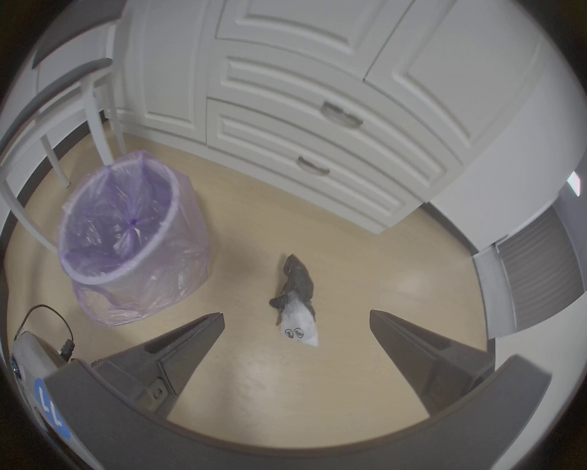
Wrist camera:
Which object, the surface at (x=389, y=143) or the surface at (x=208, y=141), has more distance to the camera? the surface at (x=208, y=141)
Which object, the surface at (x=322, y=171) or the surface at (x=415, y=115), has more distance to the camera? the surface at (x=322, y=171)
Work out how far the surface at (x=246, y=264) is from the camera's viewpoint. 0.426 m
Need depth of the surface at (x=394, y=122) from the camera. 0.304 m
